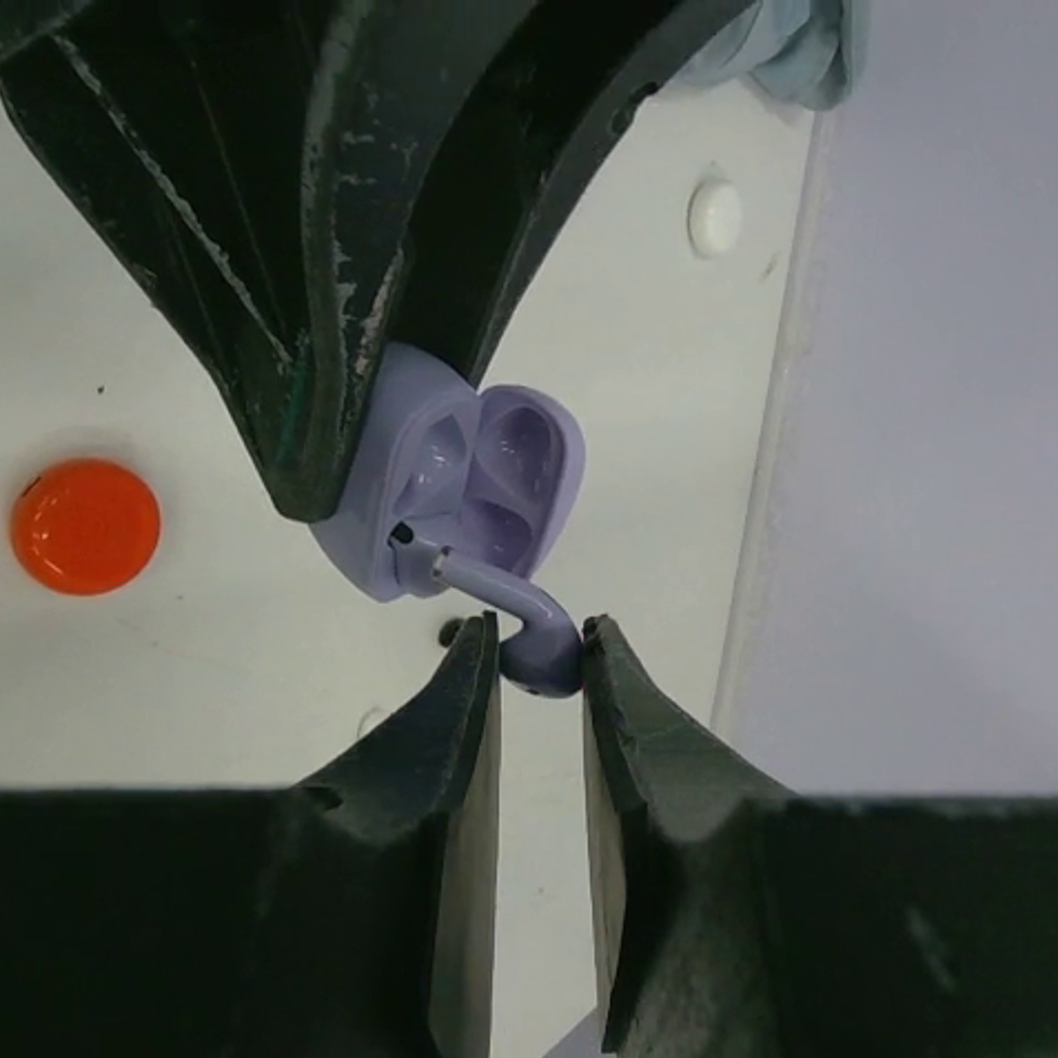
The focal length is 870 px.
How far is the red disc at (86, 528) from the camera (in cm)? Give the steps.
Actual size ≈ 4.7 cm
Edges: (86, 460), (86, 593)
Apparent size = 593 − 460 = 133 px
Distance = focal length × actual size ÷ apparent size = 870 × 4.7 ÷ 133 = 30.7 cm
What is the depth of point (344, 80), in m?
0.077
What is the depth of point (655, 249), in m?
0.554
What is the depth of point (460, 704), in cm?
10.1
